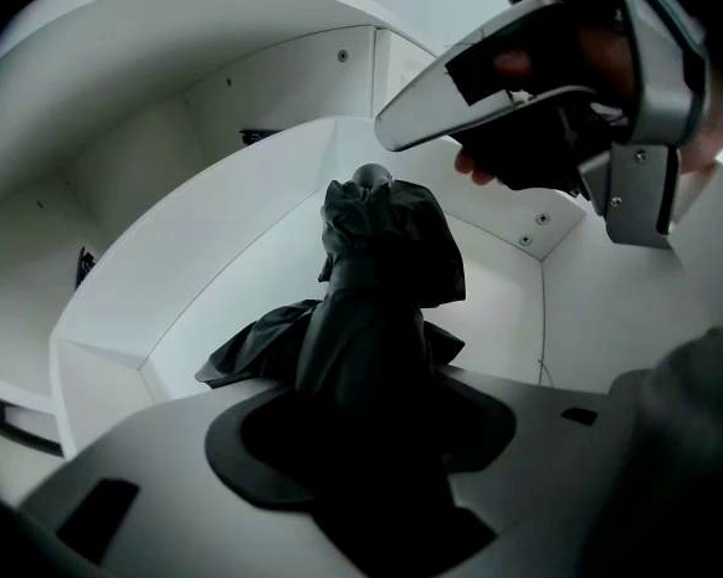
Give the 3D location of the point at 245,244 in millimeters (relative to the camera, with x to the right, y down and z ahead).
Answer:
(-106, -40, 152)

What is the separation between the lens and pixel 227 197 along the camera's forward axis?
117 mm

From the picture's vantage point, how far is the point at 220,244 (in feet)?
0.426

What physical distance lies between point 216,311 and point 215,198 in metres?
0.086

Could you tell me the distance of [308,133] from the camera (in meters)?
0.148

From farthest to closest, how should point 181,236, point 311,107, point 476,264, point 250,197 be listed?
point 311,107 → point 476,264 → point 250,197 → point 181,236

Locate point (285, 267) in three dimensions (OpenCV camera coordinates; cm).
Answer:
(-6.2, -1.7, 14.6)

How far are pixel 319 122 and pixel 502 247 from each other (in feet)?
0.770

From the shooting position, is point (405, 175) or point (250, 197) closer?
point (250, 197)

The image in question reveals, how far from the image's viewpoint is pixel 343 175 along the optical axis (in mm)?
220

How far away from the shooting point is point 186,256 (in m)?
0.108

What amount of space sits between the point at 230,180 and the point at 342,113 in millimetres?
165

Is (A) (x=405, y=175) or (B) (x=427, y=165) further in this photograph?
(A) (x=405, y=175)

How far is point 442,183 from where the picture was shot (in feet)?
0.557

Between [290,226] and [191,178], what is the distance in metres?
0.095

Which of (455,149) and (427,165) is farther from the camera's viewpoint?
(427,165)

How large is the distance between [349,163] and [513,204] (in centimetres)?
19.0

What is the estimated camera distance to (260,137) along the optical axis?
25.6cm

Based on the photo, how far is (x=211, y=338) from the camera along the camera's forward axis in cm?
11.2

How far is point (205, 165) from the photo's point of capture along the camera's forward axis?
39.5cm

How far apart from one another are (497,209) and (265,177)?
22.7 cm

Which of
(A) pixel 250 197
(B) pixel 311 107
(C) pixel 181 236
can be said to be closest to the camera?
(C) pixel 181 236

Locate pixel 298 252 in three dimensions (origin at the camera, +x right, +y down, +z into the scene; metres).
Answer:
(-0.054, -0.031, 0.154)
